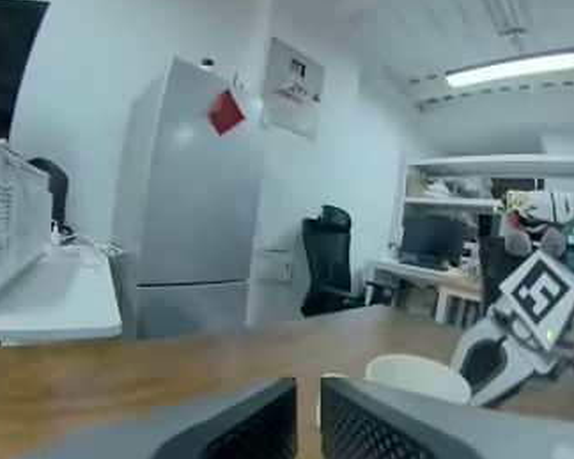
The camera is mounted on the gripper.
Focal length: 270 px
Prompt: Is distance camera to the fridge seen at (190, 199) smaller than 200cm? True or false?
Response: true

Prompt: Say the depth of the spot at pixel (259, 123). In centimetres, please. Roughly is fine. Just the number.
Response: 114

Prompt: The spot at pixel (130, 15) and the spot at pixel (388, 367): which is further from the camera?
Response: spot at pixel (130, 15)

